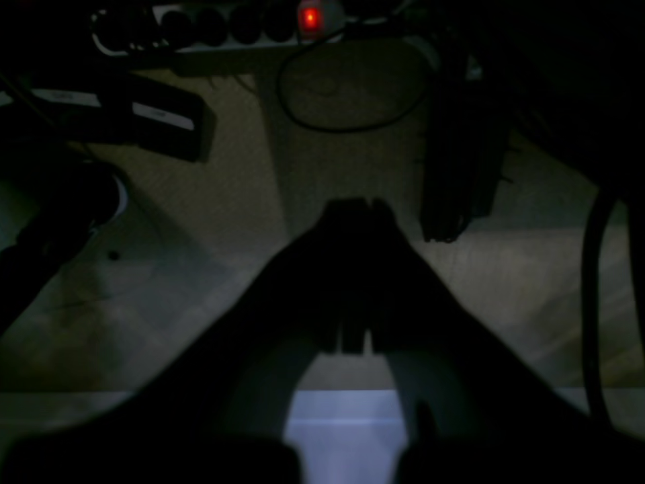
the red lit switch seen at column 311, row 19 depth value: 404 millimetres
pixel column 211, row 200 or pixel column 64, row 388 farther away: Pixel column 64, row 388
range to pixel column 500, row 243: 773 millimetres
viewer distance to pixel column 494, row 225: 745 millimetres
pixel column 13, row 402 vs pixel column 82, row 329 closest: Pixel column 82, row 329
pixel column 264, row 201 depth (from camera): 722 millimetres
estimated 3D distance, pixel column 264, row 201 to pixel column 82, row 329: 736 millimetres
